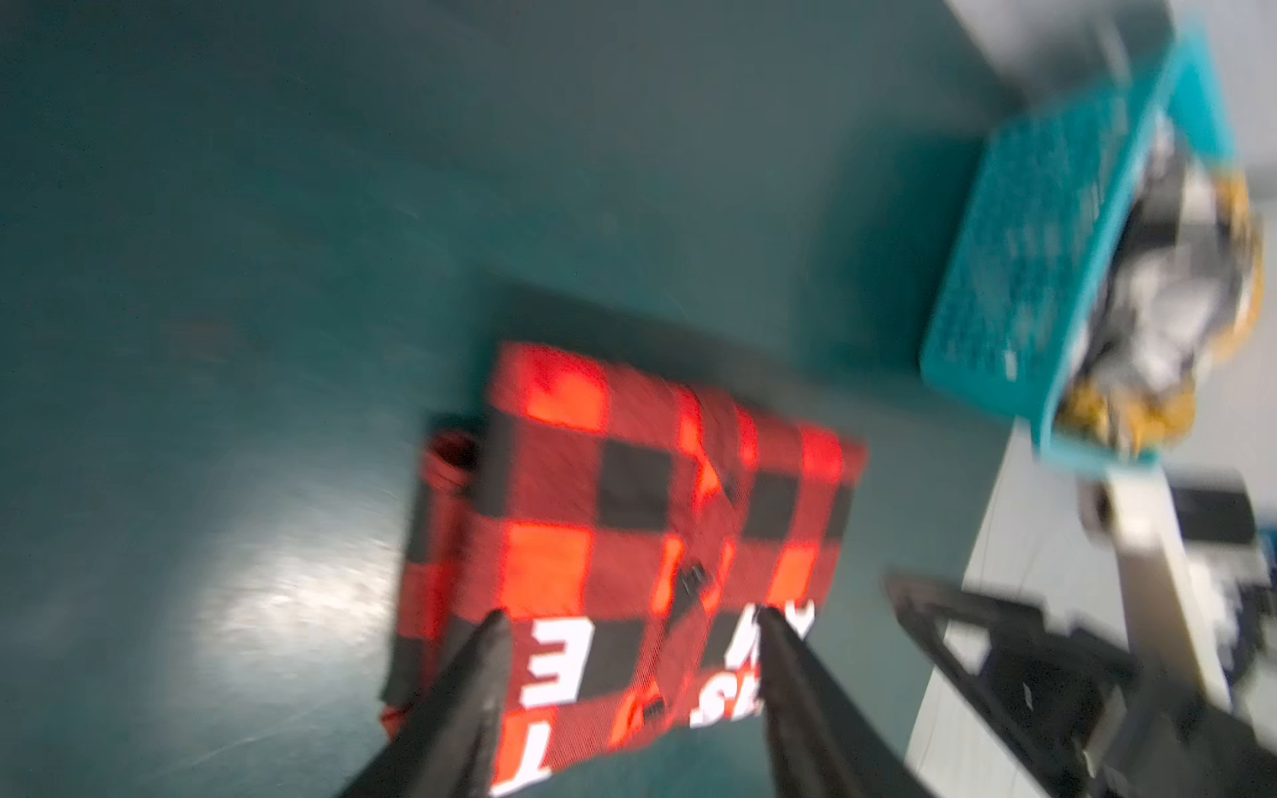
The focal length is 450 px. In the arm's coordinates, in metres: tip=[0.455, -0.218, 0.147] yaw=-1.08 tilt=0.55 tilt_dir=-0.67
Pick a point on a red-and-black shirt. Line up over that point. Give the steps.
Red-and-black shirt: pixel (622, 498)
Spot straight below the gripper: (507, 466)
Error right in the picture ≈ 0.049 m
Error up in the picture ≈ -0.024 m
Picture right, in the arm's axes = (cos(yaw), sin(yaw)) = (cos(-1.08), sin(-1.08)) = (0.471, -0.882)
Picture up, in the arm's axes = (-sin(yaw), cos(yaw)) = (0.882, 0.471)
Move = error right * picture right + error up * picture up = 0.049 * (0.471, -0.882) + (-0.024) * (0.882, 0.471) = (0.002, -0.055) m
New position = tip + move = (0.455, -0.218) + (0.002, -0.055) = (0.457, -0.273) m
Length of the move = sqrt(0.002^2 + (-0.055)^2) = 0.055 m
Lined up already (within 0.02 m)? 0.055 >= 0.02, so no
